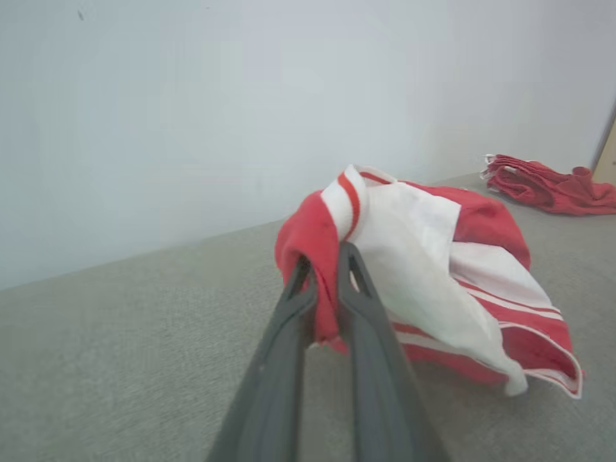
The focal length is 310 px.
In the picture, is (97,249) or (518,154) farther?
(518,154)

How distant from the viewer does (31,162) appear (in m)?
0.405

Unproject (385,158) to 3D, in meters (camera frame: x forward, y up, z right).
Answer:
(0.656, 0.154, 0.166)

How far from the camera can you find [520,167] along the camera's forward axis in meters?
0.430

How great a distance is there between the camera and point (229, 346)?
0.218 m

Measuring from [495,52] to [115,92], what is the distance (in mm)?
743

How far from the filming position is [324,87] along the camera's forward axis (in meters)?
0.538

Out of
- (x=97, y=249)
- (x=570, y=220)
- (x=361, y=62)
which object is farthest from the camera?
(x=361, y=62)

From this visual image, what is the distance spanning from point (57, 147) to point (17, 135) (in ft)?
0.137

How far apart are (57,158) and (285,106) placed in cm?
32.8

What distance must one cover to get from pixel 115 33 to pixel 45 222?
268mm

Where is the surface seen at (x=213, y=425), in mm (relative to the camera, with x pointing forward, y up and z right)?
(170, -109, -53)

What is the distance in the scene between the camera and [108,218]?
0.470 metres

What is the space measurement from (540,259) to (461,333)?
250mm

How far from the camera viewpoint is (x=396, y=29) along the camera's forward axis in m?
0.551

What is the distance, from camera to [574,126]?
2.972ft

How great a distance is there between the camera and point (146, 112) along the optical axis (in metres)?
0.441

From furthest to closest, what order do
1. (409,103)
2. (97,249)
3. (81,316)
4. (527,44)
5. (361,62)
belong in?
1. (527,44)
2. (409,103)
3. (361,62)
4. (97,249)
5. (81,316)

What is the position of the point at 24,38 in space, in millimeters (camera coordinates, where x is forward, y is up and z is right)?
(359, 220, -324)

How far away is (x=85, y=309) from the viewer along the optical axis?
0.258 m

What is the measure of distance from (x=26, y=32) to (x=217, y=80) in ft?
0.714

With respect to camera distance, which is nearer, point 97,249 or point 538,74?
point 97,249

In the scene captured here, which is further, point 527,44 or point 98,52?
point 527,44
